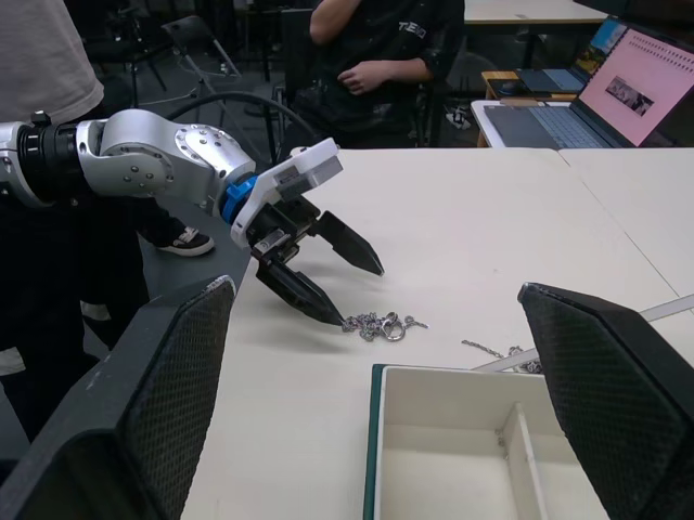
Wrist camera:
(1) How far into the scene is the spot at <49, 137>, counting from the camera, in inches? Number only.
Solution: 12.2
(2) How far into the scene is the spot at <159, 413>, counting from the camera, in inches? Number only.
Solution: 2.5
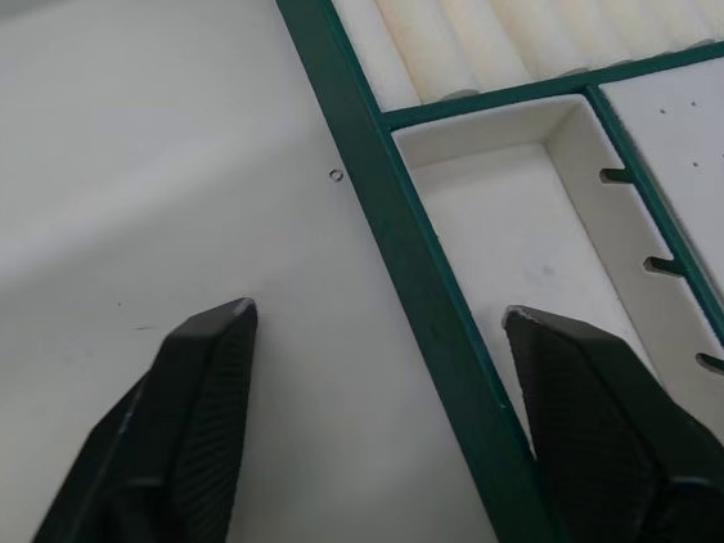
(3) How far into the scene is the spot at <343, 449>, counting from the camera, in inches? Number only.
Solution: 3.9
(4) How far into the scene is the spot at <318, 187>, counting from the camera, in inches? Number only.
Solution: 4.6
